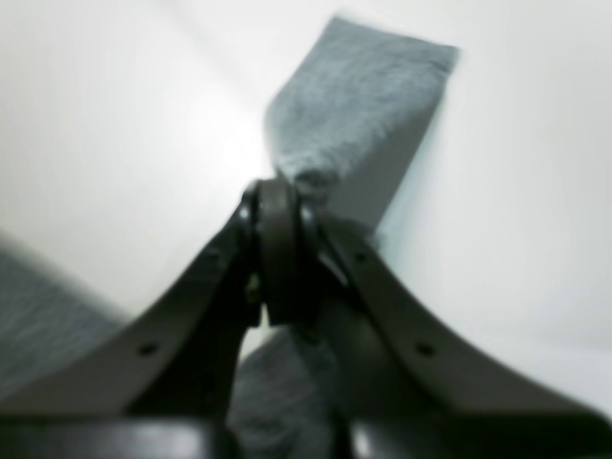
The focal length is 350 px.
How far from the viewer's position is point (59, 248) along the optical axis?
0.22m

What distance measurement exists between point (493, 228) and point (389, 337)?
202 mm

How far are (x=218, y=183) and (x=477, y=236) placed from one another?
0.568ft

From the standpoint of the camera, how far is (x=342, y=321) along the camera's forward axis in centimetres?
8.2

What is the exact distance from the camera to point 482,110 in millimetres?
261

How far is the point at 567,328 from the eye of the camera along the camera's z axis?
21.2 centimetres

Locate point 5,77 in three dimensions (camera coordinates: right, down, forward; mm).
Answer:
(-242, -122, 267)

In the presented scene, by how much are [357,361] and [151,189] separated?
0.21 meters

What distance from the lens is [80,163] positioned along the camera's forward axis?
9.57 inches

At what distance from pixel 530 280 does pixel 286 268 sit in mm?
189

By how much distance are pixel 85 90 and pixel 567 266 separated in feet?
1.19

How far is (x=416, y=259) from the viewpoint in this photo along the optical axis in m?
0.22

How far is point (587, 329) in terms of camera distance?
0.696 feet

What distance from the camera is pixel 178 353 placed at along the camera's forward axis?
5.6 centimetres

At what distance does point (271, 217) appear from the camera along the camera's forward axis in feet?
0.32

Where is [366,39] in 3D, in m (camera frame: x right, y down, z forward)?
(0.046, -0.147, 0.273)

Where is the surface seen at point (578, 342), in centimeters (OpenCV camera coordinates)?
(15.9, 6.6, 21.0)

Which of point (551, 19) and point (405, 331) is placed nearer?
point (405, 331)

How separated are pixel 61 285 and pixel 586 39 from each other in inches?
16.92

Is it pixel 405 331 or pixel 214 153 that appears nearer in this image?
pixel 405 331
